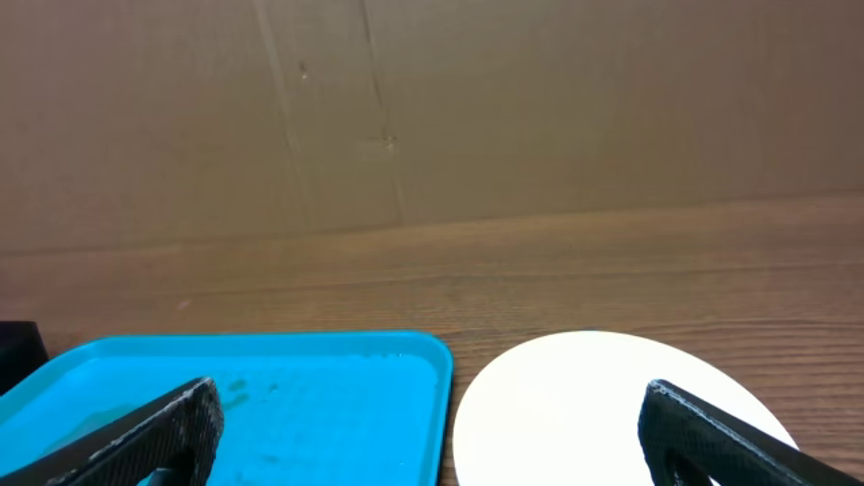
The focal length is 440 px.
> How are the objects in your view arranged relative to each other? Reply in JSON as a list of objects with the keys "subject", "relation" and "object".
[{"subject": "blue tray", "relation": "on", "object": "wooden surface"}, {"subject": "white round object", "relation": "on", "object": "wooden surface"}, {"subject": "blue tray", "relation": "next to", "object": "white round object"}]
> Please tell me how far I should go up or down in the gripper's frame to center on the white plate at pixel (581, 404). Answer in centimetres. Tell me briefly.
Offset is 15.6 centimeters down.
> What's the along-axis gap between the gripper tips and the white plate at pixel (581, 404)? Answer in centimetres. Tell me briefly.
It's 15.6 centimeters.
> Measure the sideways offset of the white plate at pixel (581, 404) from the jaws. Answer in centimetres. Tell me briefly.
10.4 centimeters to the right, roughly.
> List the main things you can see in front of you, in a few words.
Blue tray, white round object, wooden surface, black gripper fingers
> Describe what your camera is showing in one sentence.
Two black gripper fingers reach in over a wooden surface holding a blue tray and a round white plate-like object, with a plain brown panel behind them.
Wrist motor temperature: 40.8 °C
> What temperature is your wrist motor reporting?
40.8 °C
